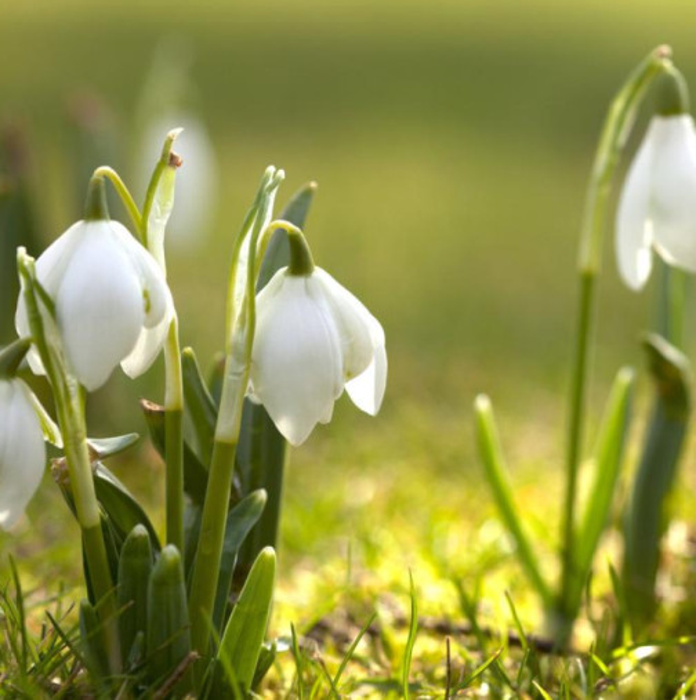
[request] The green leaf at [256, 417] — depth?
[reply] Roughly 11.1 inches
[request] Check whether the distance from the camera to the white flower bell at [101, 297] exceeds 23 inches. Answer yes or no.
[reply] No
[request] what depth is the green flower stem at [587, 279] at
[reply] Roughly 12.7 inches
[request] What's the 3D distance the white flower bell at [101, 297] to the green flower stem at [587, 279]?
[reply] Roughly 4.6 inches
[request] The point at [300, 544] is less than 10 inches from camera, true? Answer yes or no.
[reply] No
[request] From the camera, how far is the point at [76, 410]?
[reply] Roughly 9.6 inches
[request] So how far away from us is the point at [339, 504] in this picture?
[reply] Roughly 16.2 inches
